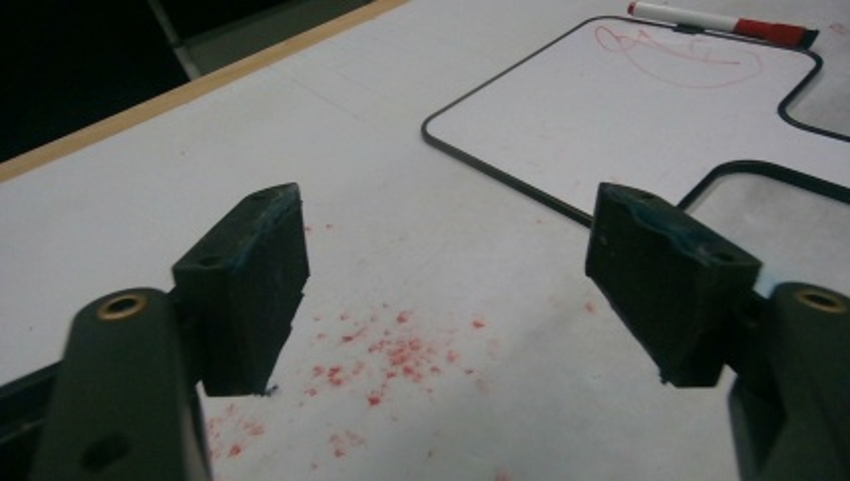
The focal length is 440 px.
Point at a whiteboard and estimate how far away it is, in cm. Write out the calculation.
Location: (642, 103)
Edges: (433, 144), (794, 91)
Size in the image = √((794 − 433)² + (144 − 91)²) = 365 px
Physical size ≈ 20.9 cm
Depth = focal length × physical size / size in the image = 440 × 20.9 / 365 = 25.2 cm
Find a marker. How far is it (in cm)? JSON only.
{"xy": [788, 35], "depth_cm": 27.5}
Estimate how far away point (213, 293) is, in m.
0.07
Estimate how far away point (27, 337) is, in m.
0.21
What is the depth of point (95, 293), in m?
0.23
